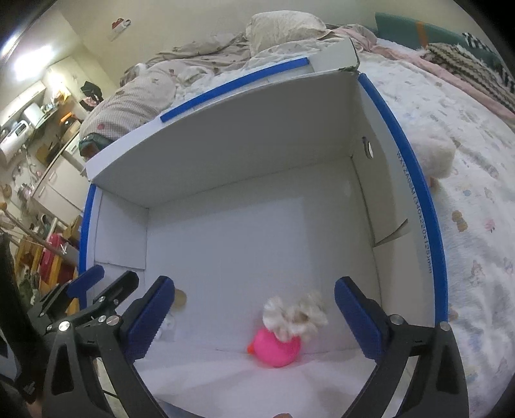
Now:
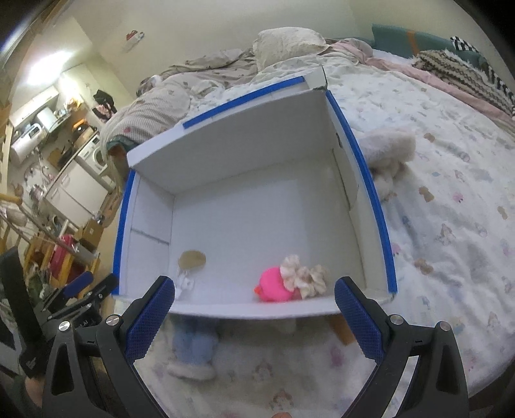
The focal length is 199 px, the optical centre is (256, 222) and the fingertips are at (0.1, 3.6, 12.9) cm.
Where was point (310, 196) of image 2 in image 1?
[321, 221]
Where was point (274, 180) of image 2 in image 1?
[272, 195]
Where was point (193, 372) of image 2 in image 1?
out of view
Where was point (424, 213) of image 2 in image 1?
[456, 246]
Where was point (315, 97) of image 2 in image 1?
[341, 81]
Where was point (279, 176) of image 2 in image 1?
[279, 189]
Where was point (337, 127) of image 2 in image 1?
[375, 122]
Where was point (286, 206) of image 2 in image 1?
[288, 234]
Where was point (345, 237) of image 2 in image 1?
[365, 280]
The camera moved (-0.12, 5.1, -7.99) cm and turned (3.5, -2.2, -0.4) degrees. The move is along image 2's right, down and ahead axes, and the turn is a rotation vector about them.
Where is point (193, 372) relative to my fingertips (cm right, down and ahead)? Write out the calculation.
In image 1: out of view, so can't triangulate
Depth ~ 19.6 cm
Right of the camera ~ -8.2 cm
Down from the camera ~ 19.6 cm
Offset = (right, down, depth) - fingertips = (-8.2, 19.6, 19.6) - (0.1, 3.6, 12.9) = (-8.3, 16.0, 6.7) cm
Is that point where the fingertips would close? no
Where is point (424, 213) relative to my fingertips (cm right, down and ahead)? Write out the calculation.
In image 1: (456, 246)
Lens distortion: too large to triangulate
Depth ~ 21.1 cm
Right of the camera ~ 24.5 cm
Down from the camera ~ -1.3 cm
Offset = (right, down, depth) - fingertips = (24.5, -1.3, 21.1) - (0.1, 3.6, 12.9) = (24.4, -4.9, 8.2) cm
Is that point where the fingertips would close? no
